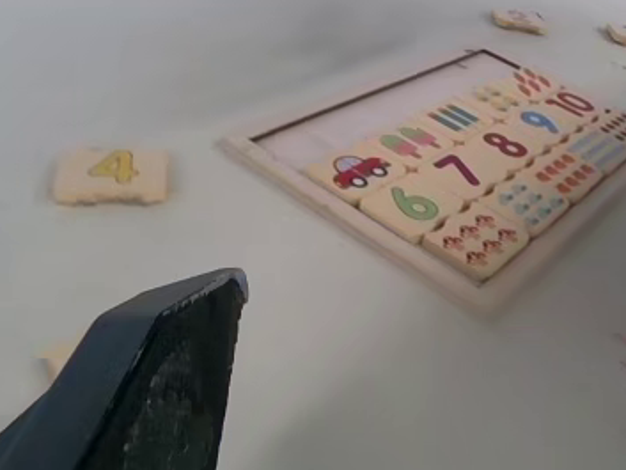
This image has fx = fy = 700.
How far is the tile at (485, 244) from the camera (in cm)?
26.3
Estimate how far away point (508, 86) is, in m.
0.37
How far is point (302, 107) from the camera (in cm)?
30.9
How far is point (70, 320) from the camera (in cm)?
18.8
